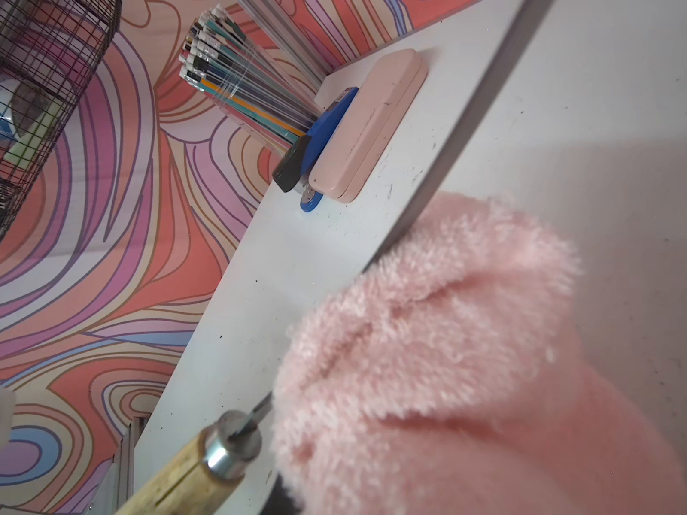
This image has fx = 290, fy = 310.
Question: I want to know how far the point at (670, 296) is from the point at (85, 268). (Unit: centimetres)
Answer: 64.9 cm.

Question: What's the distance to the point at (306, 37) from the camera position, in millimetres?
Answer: 529 mm.

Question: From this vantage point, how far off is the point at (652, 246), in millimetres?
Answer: 135 mm.

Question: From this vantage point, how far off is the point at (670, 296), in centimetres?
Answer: 12.5 cm.

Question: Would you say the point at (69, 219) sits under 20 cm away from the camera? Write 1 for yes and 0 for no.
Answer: 0

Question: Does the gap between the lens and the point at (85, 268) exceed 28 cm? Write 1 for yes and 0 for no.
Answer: 1

